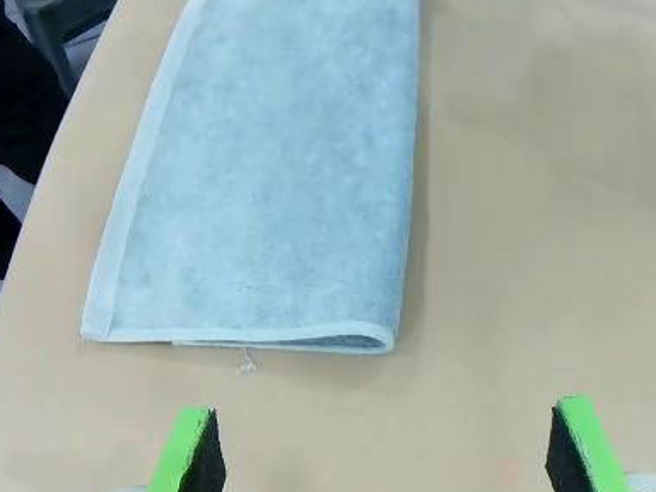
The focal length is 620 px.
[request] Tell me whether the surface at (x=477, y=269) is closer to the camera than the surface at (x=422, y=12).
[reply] yep
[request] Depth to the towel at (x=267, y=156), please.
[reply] ~41.9 centimetres
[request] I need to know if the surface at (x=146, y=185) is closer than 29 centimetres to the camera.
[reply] nope
